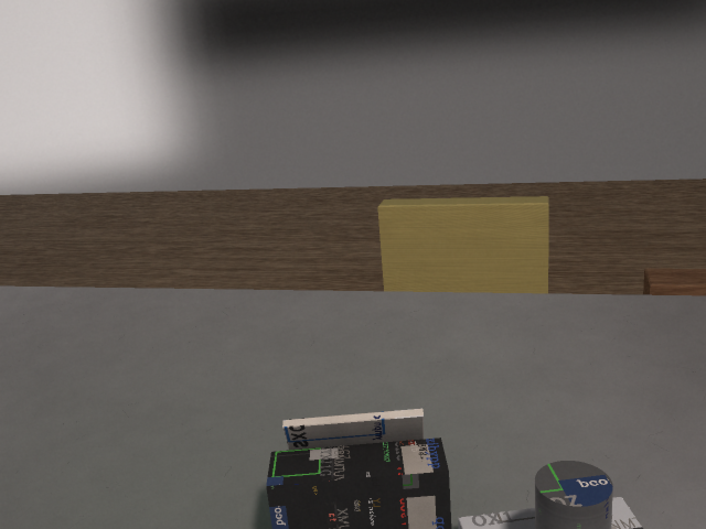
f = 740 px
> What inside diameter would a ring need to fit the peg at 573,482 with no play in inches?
1.5 inches
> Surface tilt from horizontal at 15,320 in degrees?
0°
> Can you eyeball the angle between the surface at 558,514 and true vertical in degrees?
0°
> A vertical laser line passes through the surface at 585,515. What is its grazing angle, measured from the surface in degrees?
0°
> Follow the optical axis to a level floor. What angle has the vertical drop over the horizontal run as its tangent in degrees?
19°
